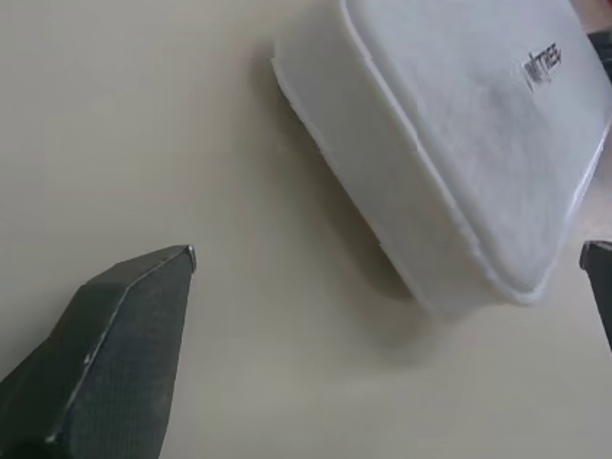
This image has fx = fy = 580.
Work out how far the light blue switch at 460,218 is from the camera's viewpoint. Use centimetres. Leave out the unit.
not in view

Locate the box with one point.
468,118

